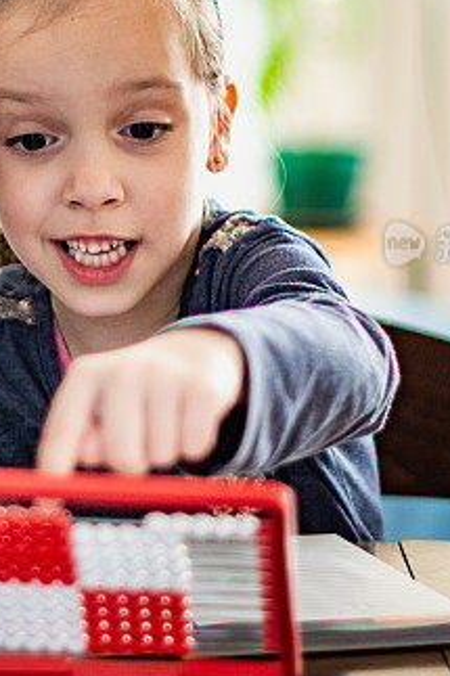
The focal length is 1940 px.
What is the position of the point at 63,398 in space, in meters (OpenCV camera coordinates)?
(-0.05, 0.02, 0.64)

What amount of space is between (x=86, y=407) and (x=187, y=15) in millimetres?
533

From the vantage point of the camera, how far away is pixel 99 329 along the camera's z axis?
117 cm

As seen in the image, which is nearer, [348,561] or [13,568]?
[13,568]

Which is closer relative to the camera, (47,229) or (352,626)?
(352,626)

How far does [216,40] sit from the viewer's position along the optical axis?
119 cm

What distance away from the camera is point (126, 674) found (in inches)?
27.7

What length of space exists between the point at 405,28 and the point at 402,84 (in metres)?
0.14

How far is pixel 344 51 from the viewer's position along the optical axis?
4485 mm

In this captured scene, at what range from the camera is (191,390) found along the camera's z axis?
68cm

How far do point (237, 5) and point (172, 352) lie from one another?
3.69 metres

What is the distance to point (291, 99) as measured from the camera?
15.1ft

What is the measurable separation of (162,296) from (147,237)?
97 mm

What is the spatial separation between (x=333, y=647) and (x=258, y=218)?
0.43 metres

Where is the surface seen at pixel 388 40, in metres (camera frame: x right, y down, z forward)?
(0.40, -0.74, 4.78)

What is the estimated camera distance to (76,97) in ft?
3.50

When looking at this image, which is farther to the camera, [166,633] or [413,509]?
[413,509]

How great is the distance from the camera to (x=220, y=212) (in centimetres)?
124

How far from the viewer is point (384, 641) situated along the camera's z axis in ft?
2.67

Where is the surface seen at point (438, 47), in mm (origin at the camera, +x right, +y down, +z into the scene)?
(497, -677, 4508)

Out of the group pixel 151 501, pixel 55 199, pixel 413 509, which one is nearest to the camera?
pixel 151 501

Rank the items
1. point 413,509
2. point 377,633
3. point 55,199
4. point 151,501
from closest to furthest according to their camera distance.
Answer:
point 151,501
point 377,633
point 55,199
point 413,509

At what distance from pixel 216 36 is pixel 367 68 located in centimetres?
365
